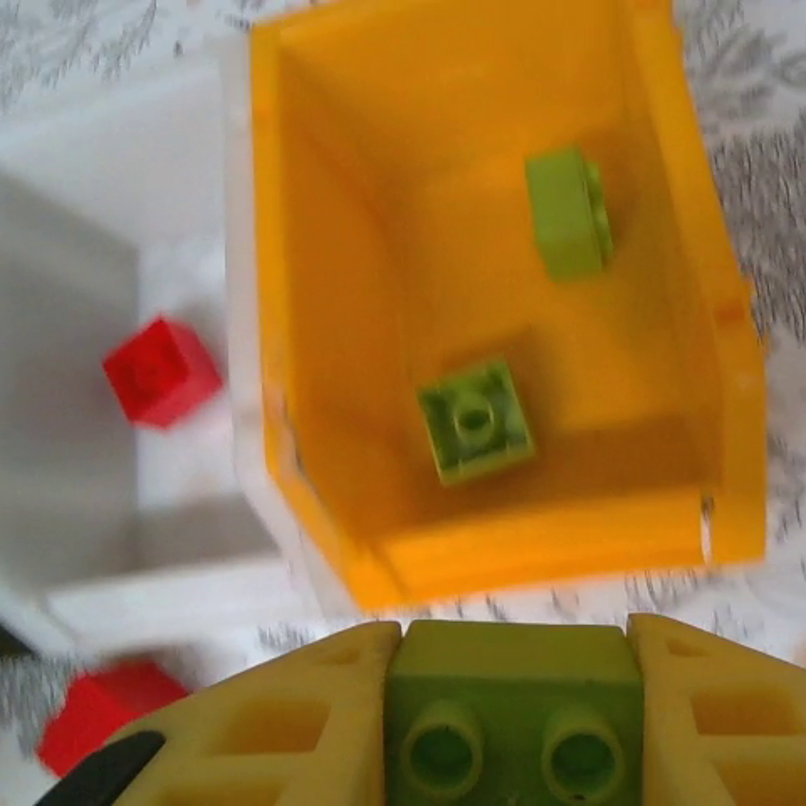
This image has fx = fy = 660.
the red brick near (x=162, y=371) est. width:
3.8 cm
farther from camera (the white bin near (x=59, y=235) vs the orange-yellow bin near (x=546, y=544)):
the white bin
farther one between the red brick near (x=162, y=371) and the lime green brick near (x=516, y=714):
the red brick
